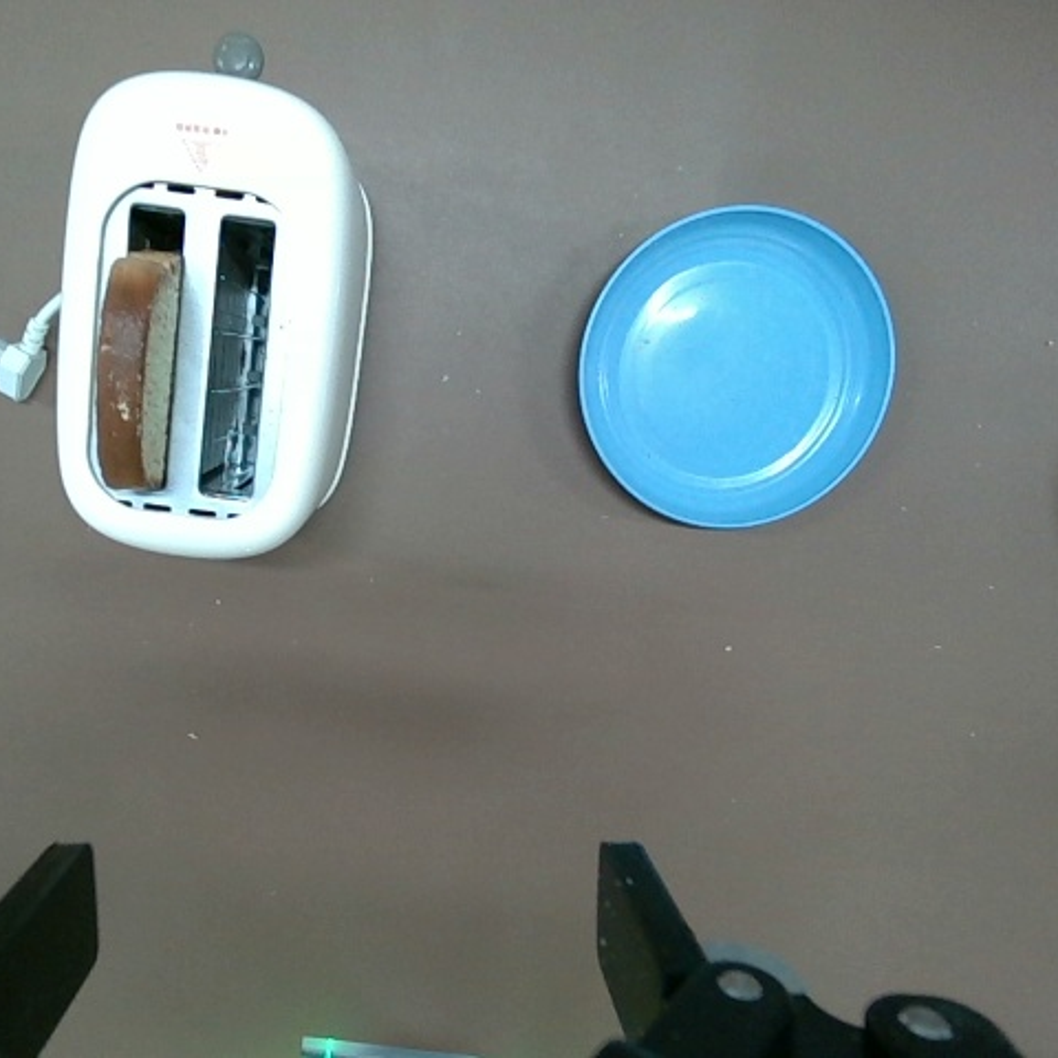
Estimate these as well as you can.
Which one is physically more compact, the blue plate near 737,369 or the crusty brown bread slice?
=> The crusty brown bread slice
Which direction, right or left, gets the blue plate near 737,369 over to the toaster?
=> Left
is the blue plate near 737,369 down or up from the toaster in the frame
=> Down
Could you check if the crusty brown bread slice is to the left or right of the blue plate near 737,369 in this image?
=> Left
